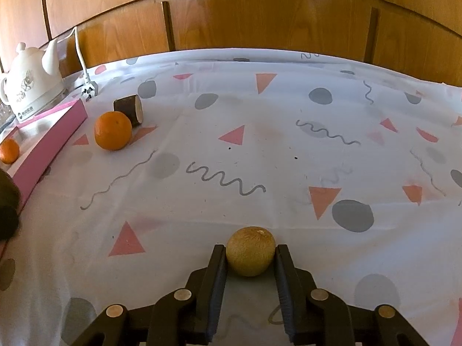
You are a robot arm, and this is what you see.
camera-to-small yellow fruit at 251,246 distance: 4.3 inches
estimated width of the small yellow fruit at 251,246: 1.0 inches
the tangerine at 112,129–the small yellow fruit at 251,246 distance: 6.7 inches
